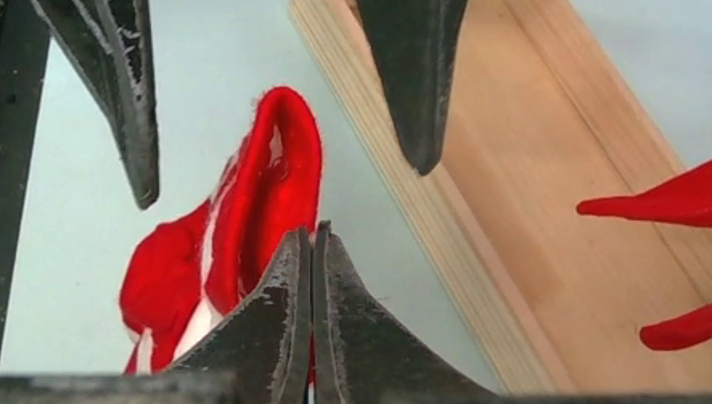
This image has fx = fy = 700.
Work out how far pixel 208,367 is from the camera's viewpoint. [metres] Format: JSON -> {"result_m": 0.079}
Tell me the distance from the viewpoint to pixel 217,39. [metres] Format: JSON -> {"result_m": 0.517}
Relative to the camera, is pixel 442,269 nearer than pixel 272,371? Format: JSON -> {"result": false}
